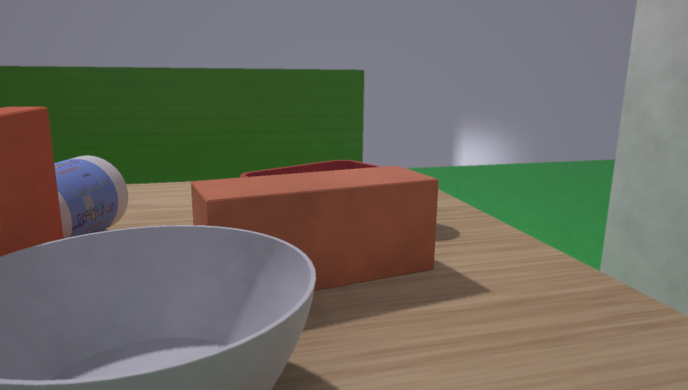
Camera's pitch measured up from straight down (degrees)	76
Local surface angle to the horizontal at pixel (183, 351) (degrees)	0
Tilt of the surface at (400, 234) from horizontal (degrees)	90
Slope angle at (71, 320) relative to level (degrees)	62
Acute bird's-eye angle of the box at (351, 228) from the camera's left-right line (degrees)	25
